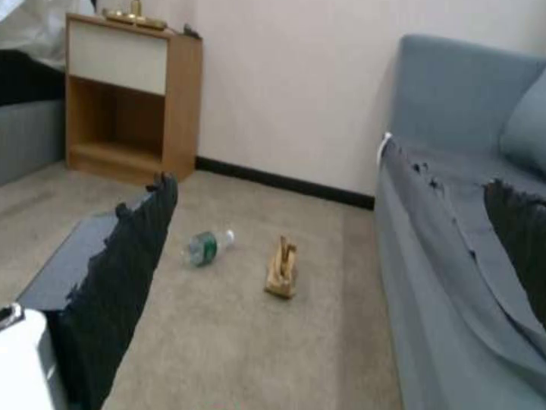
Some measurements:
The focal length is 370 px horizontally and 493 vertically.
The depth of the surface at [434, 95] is 1.35 m.
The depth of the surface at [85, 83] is 1.49 m.
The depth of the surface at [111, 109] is 1.68 m.
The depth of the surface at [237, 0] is 1.58 m.
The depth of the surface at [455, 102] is 1.33 m.
